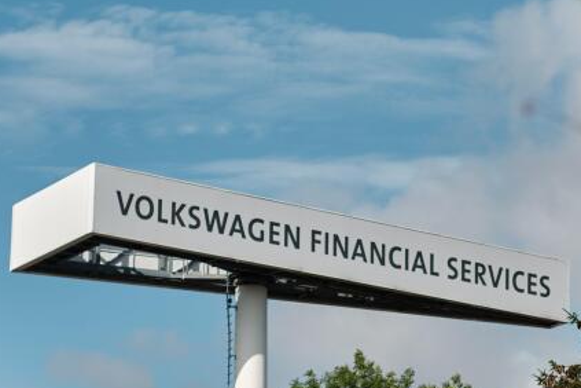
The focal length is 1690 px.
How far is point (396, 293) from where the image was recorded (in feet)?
189

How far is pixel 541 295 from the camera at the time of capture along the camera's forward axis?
2419 inches

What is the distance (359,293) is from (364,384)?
278 inches

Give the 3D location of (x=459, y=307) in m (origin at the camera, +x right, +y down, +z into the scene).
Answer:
(6.01, 4.03, 59.98)

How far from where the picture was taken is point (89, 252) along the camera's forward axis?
53.1 m

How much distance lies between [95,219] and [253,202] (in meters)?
5.92

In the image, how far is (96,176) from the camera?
166 feet

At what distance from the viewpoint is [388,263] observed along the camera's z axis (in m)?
57.0

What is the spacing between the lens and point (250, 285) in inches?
2180

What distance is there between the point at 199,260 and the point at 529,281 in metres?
13.6

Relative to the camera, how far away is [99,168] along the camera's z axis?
5125cm

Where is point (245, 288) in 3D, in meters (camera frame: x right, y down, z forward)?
(-1.47, 3.06, 55.21)

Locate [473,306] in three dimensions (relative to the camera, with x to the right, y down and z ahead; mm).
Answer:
(6441, 3949, 59458)

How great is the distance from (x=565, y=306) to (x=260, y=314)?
44.2 feet

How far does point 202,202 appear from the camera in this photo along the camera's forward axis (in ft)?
173

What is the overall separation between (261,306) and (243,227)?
300 centimetres

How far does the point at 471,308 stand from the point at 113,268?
14039 mm

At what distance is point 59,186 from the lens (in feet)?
172
